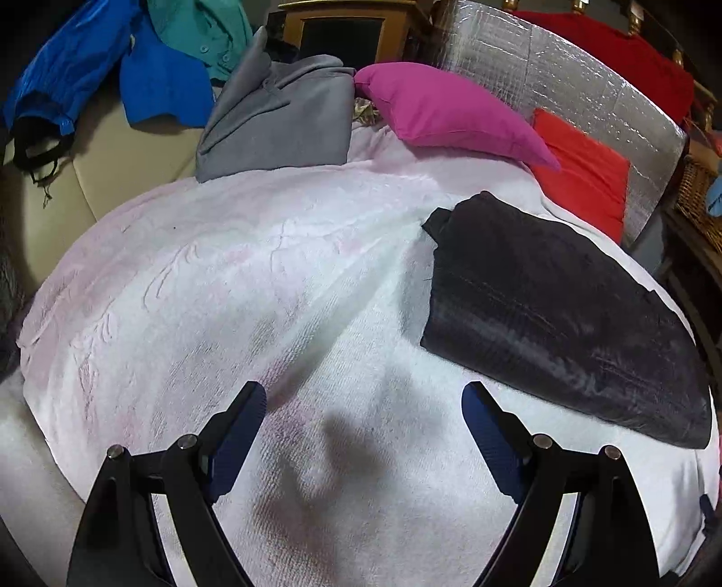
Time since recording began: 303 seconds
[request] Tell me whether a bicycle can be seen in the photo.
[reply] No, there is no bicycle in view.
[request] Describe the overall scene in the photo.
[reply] A pale, fuzzy blanket covers a broad surface, with folded dark fabric lying on it and cushions and more cloth toward the back. Bright garments are draped over a cream seat on the left, and a shiny silver sheet stands behind the cushions. Two dark gripper jaws reach in from the bottom.
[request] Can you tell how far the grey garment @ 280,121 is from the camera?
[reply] 0.363 metres
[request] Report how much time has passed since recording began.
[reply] 303 seconds have passed since recording began.
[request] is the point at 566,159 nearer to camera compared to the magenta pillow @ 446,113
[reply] No
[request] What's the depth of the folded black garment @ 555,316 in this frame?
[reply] 0.154 metres
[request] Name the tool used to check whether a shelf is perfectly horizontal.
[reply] A spirit level
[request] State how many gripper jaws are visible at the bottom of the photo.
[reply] Two jaws
